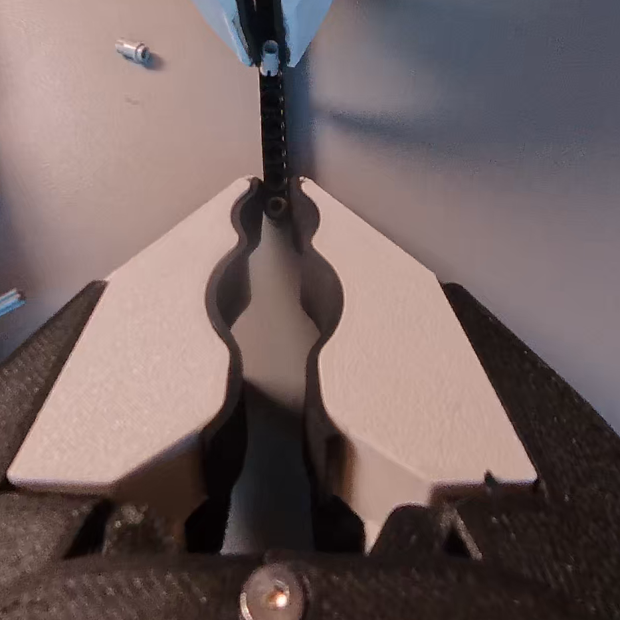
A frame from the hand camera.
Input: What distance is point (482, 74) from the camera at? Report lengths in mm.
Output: 154 mm
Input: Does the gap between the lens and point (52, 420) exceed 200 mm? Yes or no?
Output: no
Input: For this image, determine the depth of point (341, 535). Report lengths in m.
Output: 0.15 m
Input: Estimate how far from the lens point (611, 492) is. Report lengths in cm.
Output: 7 cm
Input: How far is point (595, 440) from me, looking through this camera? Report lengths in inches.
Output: 3 in
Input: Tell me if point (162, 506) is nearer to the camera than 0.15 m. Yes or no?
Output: yes
